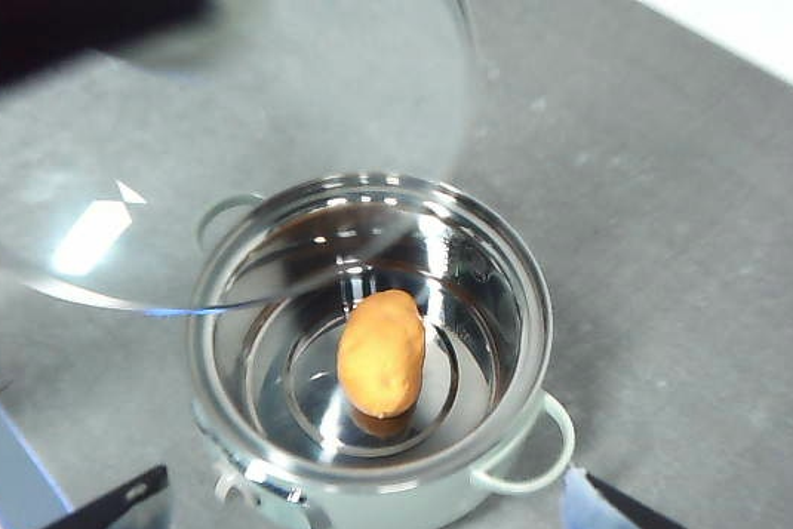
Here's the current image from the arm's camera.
> Pulling a string tight with the lid as the anchor and the orange-brown potato as the far end, which way does it stretch in the image, left or right?
(a) right (b) left
(a)
> Which side edge of the image is the lid close to, left or right?
(a) right (b) left
(b)
> If a flash went off at the camera, which object would its light reach first, the lid or the orange-brown potato?
(a) the orange-brown potato (b) the lid
(a)
> Moving straight from the camera at a steady speed, which of the lid or the orange-brown potato would be reached sooner?
(a) the orange-brown potato (b) the lid
(a)
> If a loop walks image rows from top to bottom, which of the orange-brown potato or the lid does it hit first?
(a) the orange-brown potato (b) the lid
(b)
